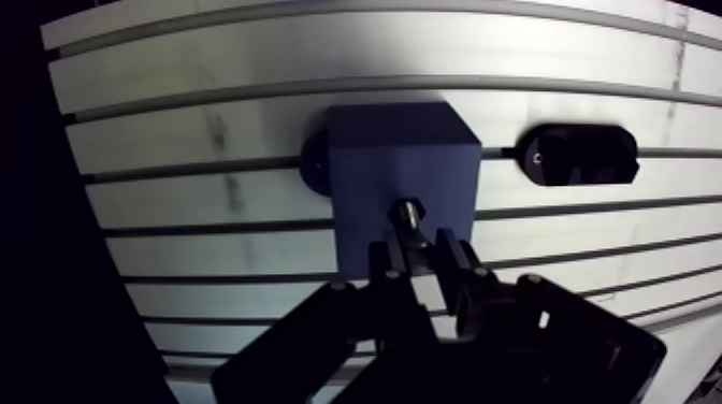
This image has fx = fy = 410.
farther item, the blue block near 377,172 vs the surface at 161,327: the surface at 161,327
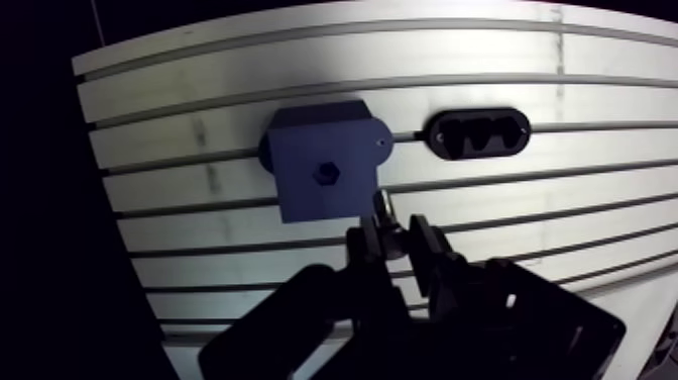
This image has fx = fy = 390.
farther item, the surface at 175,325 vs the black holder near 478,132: the surface at 175,325
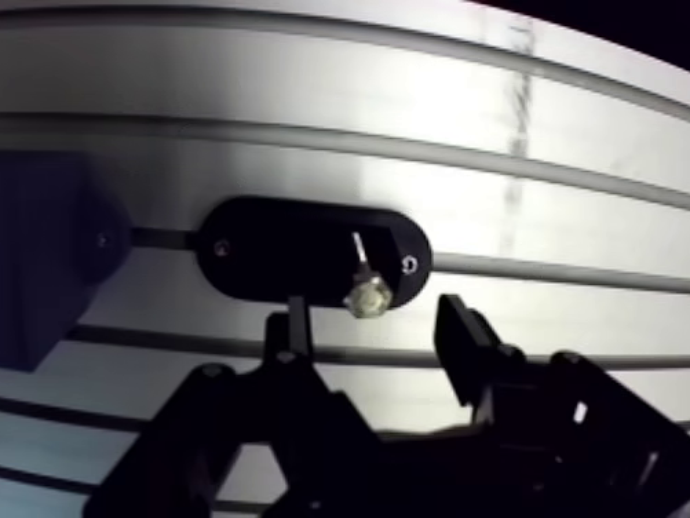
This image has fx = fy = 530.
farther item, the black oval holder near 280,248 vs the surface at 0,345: the black oval holder near 280,248
